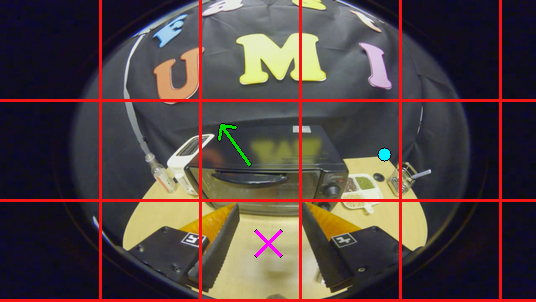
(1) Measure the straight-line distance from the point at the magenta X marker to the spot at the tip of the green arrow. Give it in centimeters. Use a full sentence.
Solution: The direct distance between the point at the magenta X marker and the spot at the tip of the green arrow works out to 53.3 centimeters.
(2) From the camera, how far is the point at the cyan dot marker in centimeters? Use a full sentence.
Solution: The camera sees the point at the cyan dot marker at a depth of 59.7 centimeters.
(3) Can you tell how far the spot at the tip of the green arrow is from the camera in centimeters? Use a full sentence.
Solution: The distance from the camera to the spot at the tip of the green arrow comes out to 55.2 centimeters.
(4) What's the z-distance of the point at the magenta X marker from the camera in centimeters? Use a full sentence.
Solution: Relative to the camera, the point at the magenta X marker sits at a depth of 25.2 centimeters.
